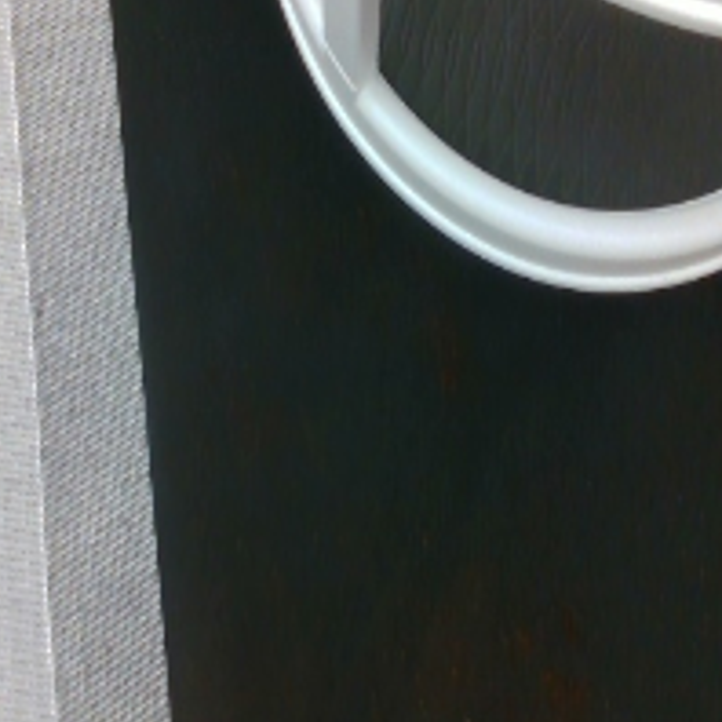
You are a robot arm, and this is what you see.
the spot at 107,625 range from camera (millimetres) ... 348
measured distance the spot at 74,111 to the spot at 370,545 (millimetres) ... 173
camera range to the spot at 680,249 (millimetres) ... 356
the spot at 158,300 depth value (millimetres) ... 367
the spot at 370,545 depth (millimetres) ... 355
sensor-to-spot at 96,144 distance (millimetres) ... 377
